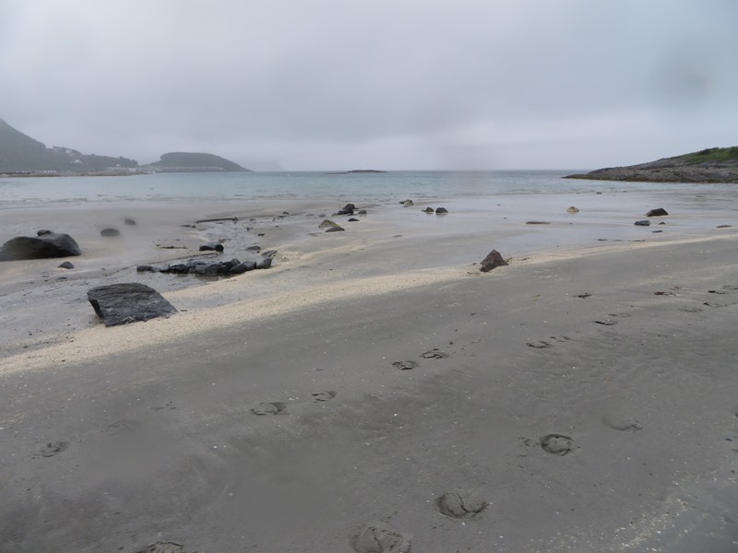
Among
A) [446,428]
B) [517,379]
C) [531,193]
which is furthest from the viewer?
[531,193]

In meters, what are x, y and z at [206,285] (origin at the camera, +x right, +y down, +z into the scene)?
(-2.78, 0.15, 8.30)

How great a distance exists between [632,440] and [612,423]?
200 mm

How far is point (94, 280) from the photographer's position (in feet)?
30.2

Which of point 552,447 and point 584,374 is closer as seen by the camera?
point 552,447

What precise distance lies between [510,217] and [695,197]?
53.0ft

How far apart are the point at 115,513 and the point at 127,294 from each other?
4.30 meters

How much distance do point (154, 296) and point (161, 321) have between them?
777 millimetres

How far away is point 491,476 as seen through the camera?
277 centimetres

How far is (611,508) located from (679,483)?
1.61ft

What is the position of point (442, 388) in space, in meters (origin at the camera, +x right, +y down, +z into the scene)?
(0.58, 0.88, 3.82)

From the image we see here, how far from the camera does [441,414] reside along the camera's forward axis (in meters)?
3.44

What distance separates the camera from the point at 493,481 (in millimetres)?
2719

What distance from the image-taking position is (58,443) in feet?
10.5

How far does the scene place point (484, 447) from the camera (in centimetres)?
304

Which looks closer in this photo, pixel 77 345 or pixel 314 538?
pixel 314 538

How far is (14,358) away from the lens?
15.4 feet

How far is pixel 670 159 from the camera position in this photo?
249ft

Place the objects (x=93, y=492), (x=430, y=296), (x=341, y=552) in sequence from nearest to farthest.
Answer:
(x=341, y=552), (x=93, y=492), (x=430, y=296)

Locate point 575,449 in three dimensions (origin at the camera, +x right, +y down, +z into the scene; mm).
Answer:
(1270, 1065, 2992)

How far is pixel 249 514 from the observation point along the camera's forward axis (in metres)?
2.54

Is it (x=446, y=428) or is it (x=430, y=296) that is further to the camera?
(x=430, y=296)

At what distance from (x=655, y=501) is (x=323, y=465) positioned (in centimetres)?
181
